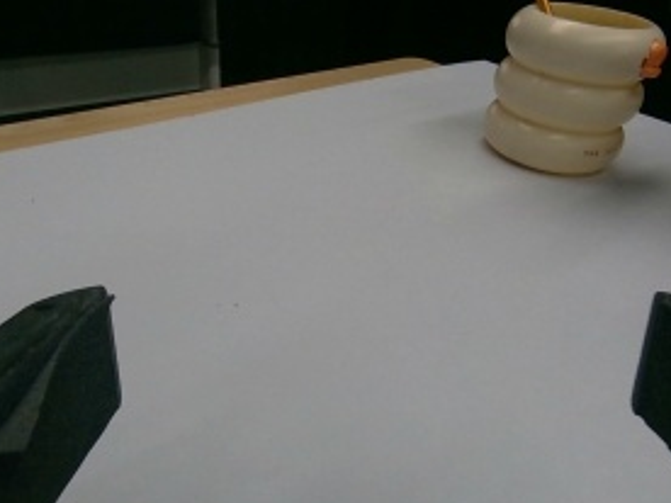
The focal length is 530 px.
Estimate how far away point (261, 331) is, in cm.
23.2
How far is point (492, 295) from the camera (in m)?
0.269
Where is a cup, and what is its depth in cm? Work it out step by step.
Pixel: (587, 49)
Opposite edges: (496, 70), (640, 106)
Apparent size = sqrt((640 - 496)**2 + (106 - 70)**2) = 148 px
True size ~ 9.9 cm
Depth = focal length * true size / apparent size = 530 * 9.9 / 148 = 35.5 cm
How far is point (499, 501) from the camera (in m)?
0.177
